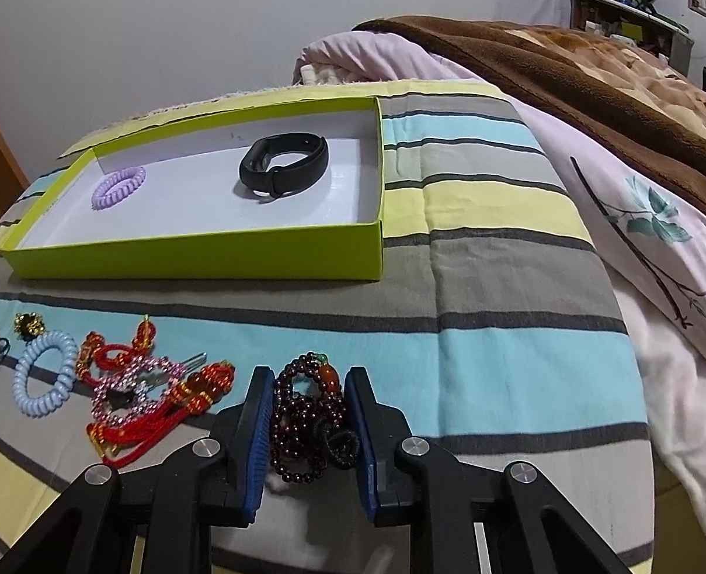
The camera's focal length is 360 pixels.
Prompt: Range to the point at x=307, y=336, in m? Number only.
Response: 0.152

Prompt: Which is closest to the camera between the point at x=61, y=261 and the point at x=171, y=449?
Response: point at x=171, y=449

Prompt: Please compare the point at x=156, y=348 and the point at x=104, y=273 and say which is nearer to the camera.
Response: point at x=156, y=348

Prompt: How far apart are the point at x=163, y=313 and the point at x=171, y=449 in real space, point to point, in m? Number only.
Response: 0.074

